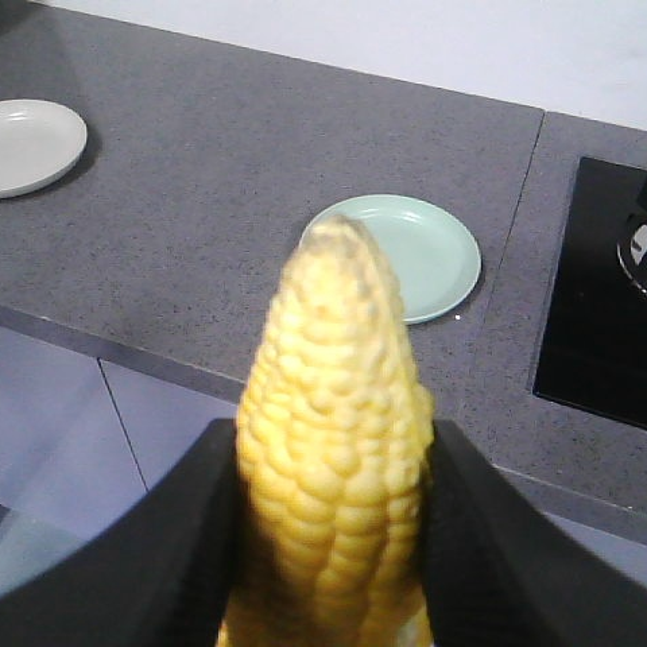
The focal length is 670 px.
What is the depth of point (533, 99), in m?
0.976
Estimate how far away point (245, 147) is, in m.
0.899
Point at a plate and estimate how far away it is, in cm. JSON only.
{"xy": [433, 252], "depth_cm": 75.6}
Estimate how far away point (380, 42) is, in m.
0.998
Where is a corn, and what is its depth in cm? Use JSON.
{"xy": [333, 417], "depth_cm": 10.0}
